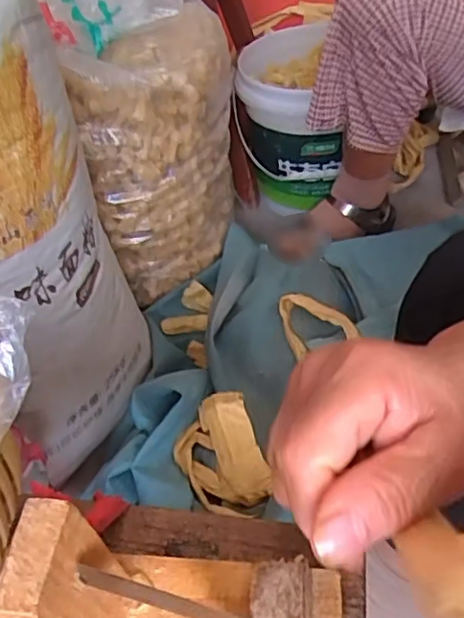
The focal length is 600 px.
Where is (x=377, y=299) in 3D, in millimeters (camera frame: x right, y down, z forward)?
(192, -13, 800)

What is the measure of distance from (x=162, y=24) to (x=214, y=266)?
0.34 metres

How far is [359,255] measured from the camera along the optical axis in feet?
2.77

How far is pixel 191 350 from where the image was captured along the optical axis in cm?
88.0

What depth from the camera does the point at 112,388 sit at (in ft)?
2.38

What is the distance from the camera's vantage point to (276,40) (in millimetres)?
1060

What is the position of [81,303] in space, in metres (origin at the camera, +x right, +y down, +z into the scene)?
(-0.157, -0.006, 0.629)

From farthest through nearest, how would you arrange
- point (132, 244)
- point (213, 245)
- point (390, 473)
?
point (213, 245) → point (132, 244) → point (390, 473)

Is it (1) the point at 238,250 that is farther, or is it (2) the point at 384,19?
(1) the point at 238,250

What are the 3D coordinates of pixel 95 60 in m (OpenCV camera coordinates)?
(-0.163, -0.296, 0.704)

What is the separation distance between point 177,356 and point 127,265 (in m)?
0.15

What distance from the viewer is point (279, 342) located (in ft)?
2.59

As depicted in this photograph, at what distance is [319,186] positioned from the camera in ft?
3.38

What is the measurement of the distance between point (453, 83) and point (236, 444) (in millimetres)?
611

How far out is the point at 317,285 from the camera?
81.3 cm

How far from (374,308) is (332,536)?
2.057 ft

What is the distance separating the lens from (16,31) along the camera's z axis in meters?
0.48

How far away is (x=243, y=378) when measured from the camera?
77.8 centimetres

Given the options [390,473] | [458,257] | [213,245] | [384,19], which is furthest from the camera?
[213,245]

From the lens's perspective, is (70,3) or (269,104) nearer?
(70,3)

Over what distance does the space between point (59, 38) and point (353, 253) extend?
471mm

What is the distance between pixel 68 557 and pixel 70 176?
42.0cm

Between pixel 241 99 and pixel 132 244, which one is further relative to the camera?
pixel 241 99
